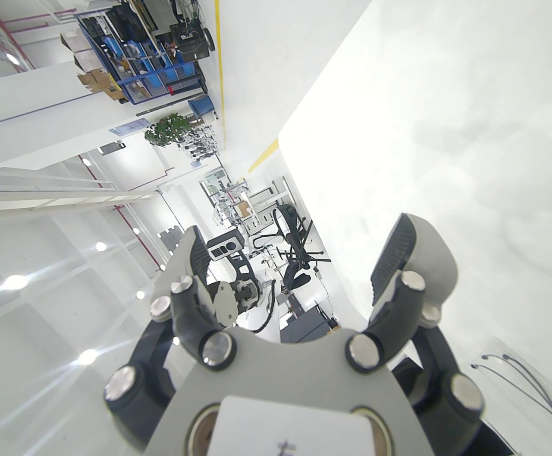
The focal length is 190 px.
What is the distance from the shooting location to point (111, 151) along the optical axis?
17.744 feet

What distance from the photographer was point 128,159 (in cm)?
566.6

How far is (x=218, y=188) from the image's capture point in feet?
21.494

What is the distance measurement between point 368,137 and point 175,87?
542.7 cm

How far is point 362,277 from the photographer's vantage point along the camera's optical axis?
0.438 metres

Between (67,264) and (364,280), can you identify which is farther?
(67,264)

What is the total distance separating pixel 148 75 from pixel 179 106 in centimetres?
85.1

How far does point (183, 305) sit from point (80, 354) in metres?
5.346

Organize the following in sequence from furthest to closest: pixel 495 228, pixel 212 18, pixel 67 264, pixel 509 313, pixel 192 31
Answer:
pixel 67 264
pixel 192 31
pixel 212 18
pixel 509 313
pixel 495 228

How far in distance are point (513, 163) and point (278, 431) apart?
197mm

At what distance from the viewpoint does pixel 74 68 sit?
11.421ft

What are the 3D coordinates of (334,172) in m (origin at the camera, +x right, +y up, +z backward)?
(0.073, 0.072, -0.341)

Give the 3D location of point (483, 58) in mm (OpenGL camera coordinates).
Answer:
(120, 97, -121)

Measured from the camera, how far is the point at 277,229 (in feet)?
10.358

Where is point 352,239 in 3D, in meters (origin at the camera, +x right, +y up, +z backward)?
(0.124, -0.054, -0.395)

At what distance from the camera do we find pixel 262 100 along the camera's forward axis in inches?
84.36

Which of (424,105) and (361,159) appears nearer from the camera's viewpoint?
(424,105)

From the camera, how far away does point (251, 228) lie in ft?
10.302

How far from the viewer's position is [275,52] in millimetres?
1521

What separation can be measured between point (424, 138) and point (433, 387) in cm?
18.6

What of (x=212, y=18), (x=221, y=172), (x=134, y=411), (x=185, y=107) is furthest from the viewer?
(x=221, y=172)

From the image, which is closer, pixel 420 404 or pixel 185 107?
pixel 420 404

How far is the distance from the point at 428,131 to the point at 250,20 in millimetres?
2157
